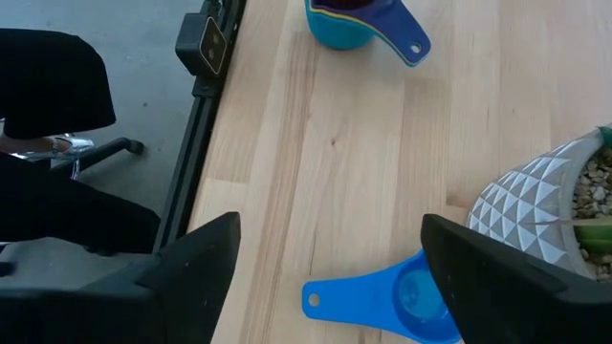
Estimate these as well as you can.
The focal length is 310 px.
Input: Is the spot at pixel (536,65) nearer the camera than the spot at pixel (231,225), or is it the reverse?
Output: The spot at pixel (231,225), it seems.
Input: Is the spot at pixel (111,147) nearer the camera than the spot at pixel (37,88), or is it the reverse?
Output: The spot at pixel (37,88), it seems.
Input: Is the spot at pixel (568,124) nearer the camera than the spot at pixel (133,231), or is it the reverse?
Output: The spot at pixel (568,124), it seems.
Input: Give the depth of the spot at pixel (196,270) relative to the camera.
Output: It's 7.0 cm away.
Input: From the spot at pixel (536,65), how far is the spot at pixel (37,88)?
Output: Estimated: 92.7 cm.
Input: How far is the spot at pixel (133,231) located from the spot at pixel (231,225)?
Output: Roughly 89.5 cm in a straight line.
